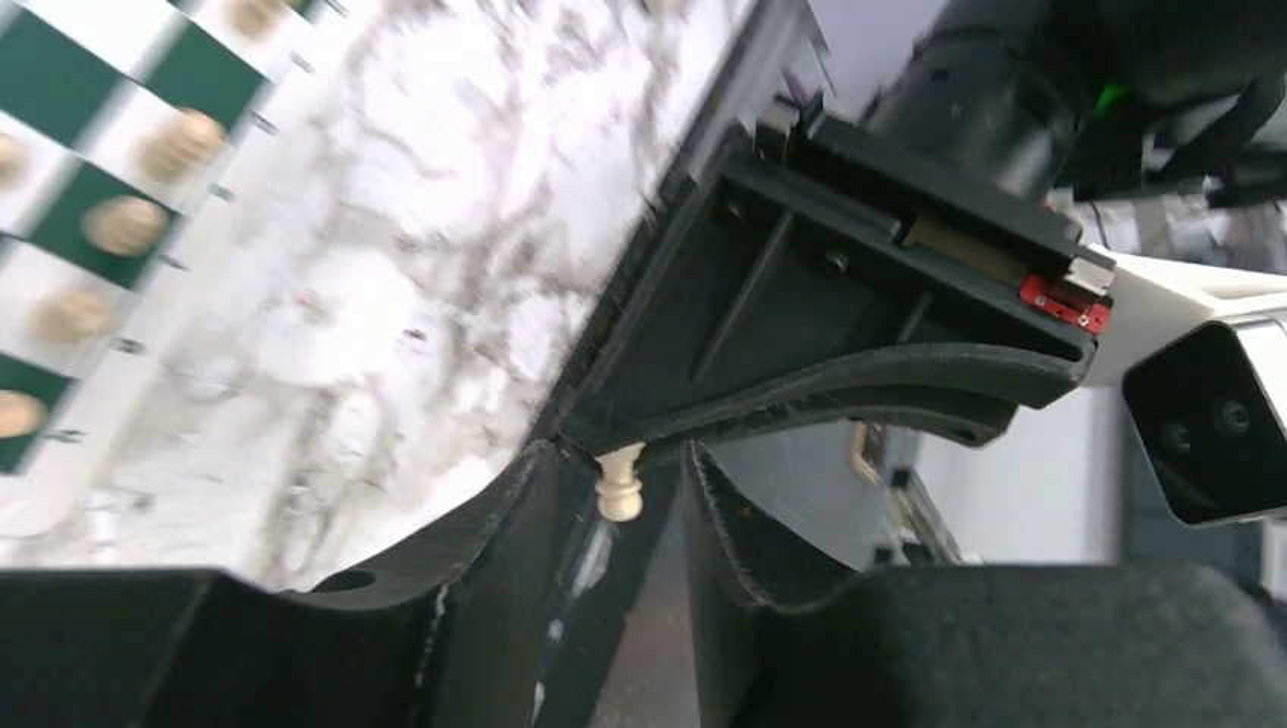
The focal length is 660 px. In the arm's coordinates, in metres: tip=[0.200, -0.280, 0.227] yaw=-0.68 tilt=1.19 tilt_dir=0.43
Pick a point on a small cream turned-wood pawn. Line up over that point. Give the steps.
Small cream turned-wood pawn: at (618, 489)
Spot straight below the gripper: (269, 451)
Offset right in the image ≈ 0.022 m
Offset up in the image ≈ -0.009 m
Image right, in the arm's axes = (cos(yaw), sin(yaw)) = (cos(-0.68), sin(-0.68)) = (0.778, -0.629)
Image up, in the arm's axes = (-sin(yaw), cos(yaw)) = (0.629, 0.778)
Move = offset right × image right + offset up × image up = 0.022 × (0.778, -0.629) + (-0.009) × (0.629, 0.778) = (0.011, -0.021) m
Target = tip + move = (0.200, -0.280) + (0.011, -0.021) = (0.211, -0.301) m
Length of the move = √(0.011² + (-0.021)²) = 0.024 m
Lined up already (within 0.02 m)? 0.024 ≥ 0.02, so no
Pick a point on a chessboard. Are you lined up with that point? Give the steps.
Chessboard: at (126, 69)
Spot straight below the gripper: (269, 451)
Offset right in the image ≈ -0.063 m
Offset up in the image ≈ 0.147 m
Image right, in the arm's axes = (cos(yaw), sin(yaw)) = (cos(-0.68), sin(-0.68)) = (0.778, -0.629)
Image up, in the arm's axes = (-sin(yaw), cos(yaw)) = (0.629, 0.778)
Move = offset right × image right + offset up × image up = -0.063 × (0.778, -0.629) + 0.147 × (0.629, 0.778) = (0.043, 0.154) m
Target = tip + move = (0.200, -0.280) + (0.043, 0.154) = (0.243, -0.126) m
Length of the move = √(0.043² + 0.154²) = 0.160 m
Lined up (within 0.02 m)? 0.160 ≥ 0.02, so no
